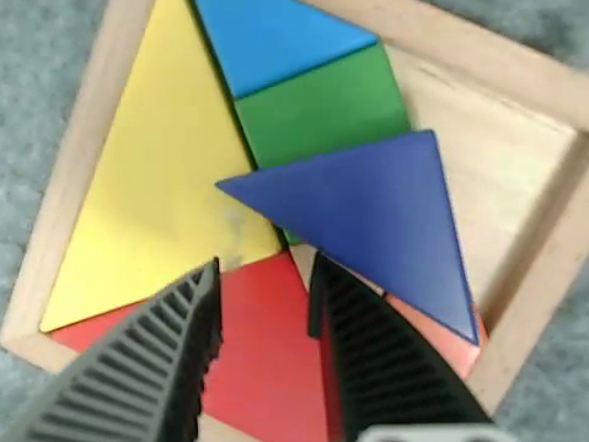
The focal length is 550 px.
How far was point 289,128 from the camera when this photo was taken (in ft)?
0.43

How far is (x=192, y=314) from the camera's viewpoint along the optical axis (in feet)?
0.35

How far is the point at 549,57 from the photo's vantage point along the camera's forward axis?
12.2 cm

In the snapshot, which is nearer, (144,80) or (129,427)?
(129,427)

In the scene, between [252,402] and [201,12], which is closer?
[201,12]

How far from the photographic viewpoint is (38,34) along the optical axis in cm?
13.7

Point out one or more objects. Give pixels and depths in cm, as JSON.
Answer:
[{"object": "square wooden tray", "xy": [71, 176], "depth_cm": 13.9}, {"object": "dk-blue triangle", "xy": [369, 211], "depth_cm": 12.5}, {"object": "yellow triangle", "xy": [155, 181], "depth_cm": 13.7}]

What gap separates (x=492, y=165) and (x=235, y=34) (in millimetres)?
66

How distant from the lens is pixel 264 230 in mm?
136

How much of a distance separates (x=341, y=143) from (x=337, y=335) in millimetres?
47

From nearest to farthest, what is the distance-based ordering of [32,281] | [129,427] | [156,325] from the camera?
[129,427] < [156,325] < [32,281]

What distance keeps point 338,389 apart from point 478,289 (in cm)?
5.8

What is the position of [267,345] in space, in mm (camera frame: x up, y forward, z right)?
(-32, 144, -7)

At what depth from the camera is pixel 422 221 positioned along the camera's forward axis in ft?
0.41

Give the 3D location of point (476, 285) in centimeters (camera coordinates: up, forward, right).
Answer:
(-1.6, 13.5, 4.4)

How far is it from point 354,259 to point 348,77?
4.1 centimetres

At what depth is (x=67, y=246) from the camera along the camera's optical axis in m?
0.14

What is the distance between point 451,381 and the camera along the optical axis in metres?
0.09
